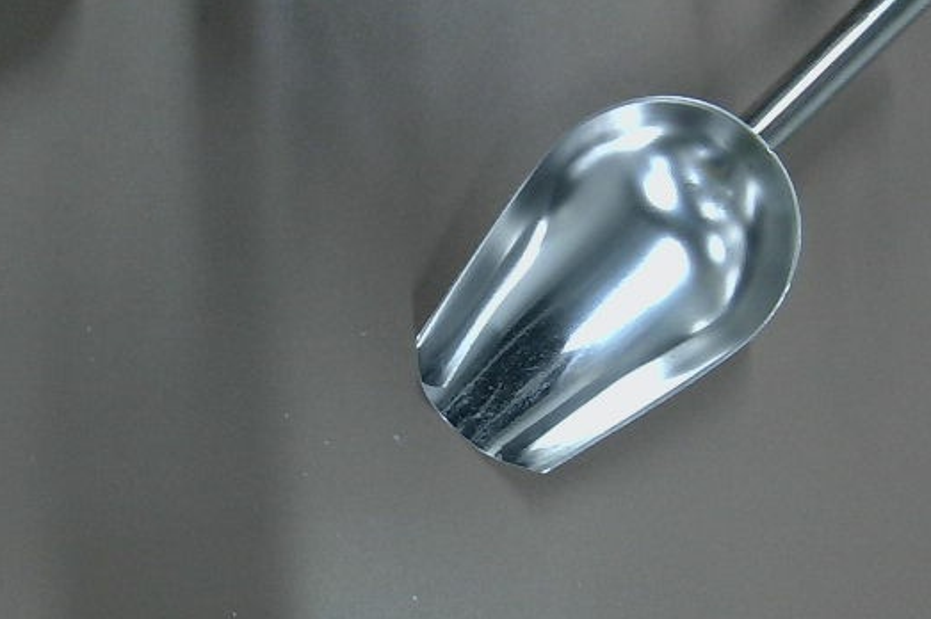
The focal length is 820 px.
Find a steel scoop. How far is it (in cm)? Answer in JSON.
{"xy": [609, 280], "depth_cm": 30.4}
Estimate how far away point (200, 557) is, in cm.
31.7
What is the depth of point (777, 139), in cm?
28.6
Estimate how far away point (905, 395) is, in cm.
32.3
